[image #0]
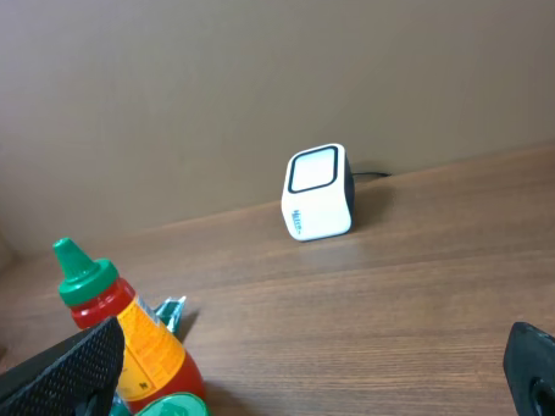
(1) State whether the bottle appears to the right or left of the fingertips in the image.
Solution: Left.
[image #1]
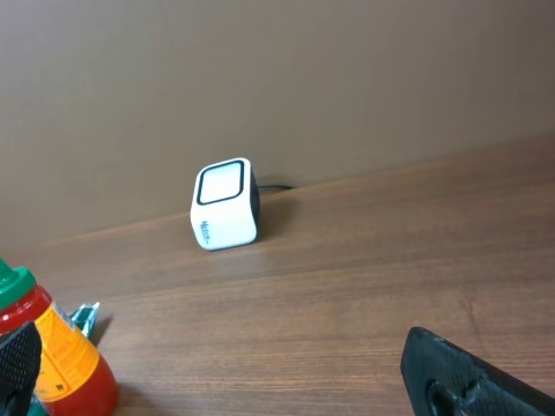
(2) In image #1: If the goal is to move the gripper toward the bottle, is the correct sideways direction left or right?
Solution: Left.
